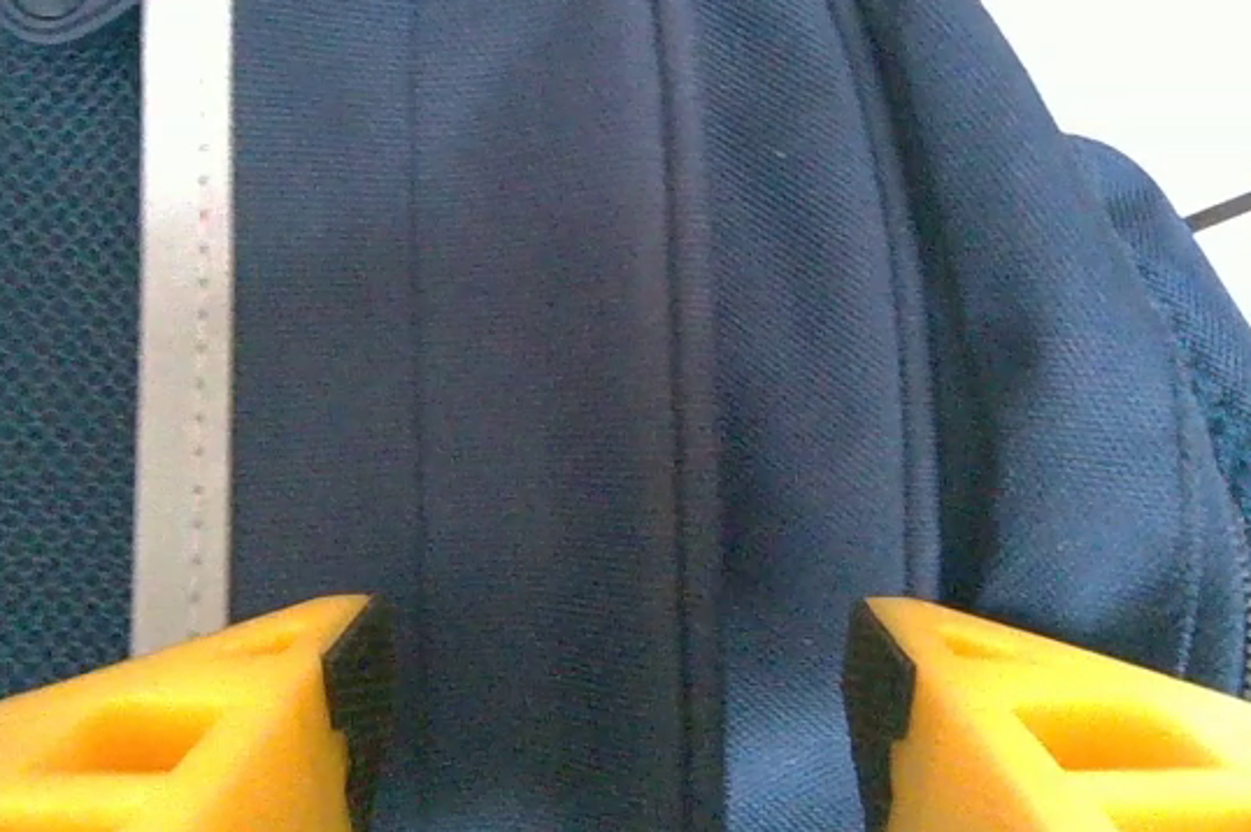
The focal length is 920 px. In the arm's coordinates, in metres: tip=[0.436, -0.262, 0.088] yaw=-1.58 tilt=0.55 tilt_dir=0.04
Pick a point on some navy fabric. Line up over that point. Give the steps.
Navy fabric: pixel (1, 140)
Where the gripper would land: (619, 636)
Error right in the image: about -0.070 m
Error up in the image: about 0.054 m
Image right, in the arm's axes = (cos(yaw), sin(yaw)) = (cos(-1.58), sin(-1.58)) = (-0.009, -1.000)
Image up, in the arm's axes = (-sin(yaw), cos(yaw)) = (1.000, -0.009)
Move = error right * image right + error up * image up = -0.070 * (-0.009, -1.000) + 0.054 * (1.000, -0.009) = (0.055, 0.070) m
Target = tip + move = (0.436, -0.262) + (0.055, 0.070) = (0.491, -0.192) m
Length of the move = sqrt(0.055^2 + 0.070^2) = 0.089 m
Lined up to begin with (within 0.02 m)? 0.089 >= 0.02, so no
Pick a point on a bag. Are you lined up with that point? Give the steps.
Bag: pixel (663, 291)
Where the gripper would land: (619, 636)
Error right in the image: about 0.005 m
Error up in the image: about 0.036 m
Image right, in the arm's axes = (cos(yaw), sin(yaw)) = (cos(-1.58), sin(-1.58)) = (-0.009, -1.000)
Image up, in the arm's axes = (-sin(yaw), cos(yaw)) = (1.000, -0.009)
Move = error right * image right + error up * image up = 0.005 * (-0.009, -1.000) + 0.036 * (1.000, -0.009) = (0.036, -0.005) m
Target = tip + move = (0.436, -0.262) + (0.036, -0.005) = (0.472, -0.267) m
Length of the move = sqrt(0.036^2 + (-0.005)^2) = 0.036 m
Lined up (within 0.02 m)? 0.036 >= 0.02, so no
